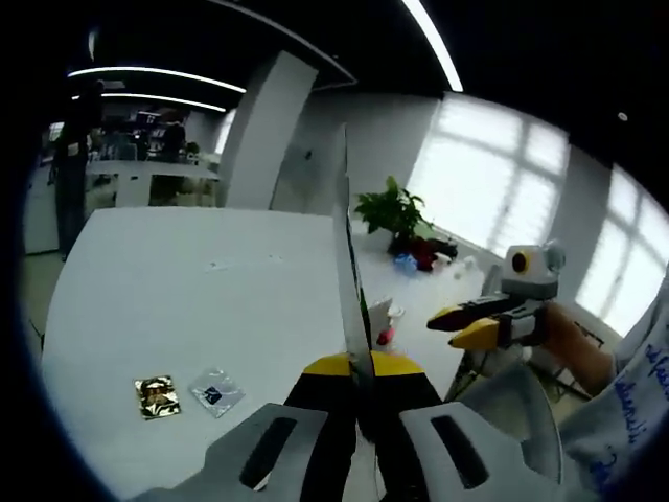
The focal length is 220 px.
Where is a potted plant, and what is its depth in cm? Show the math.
Position in the image: (391, 209)
Edges: (371, 193), (415, 235)
Span in pixels = √((415 − 371)² + (235 − 193)²) = 61 px
Real span ≈ 31.4 cm
Distance from the camera = focal length × real span / span in pixels = 220 × 31.4 / 61 = 113.2 cm
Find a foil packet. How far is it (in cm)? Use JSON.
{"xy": [214, 389], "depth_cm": 21.2}
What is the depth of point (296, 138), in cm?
309.1
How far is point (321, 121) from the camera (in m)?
2.875
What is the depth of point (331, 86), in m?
2.739
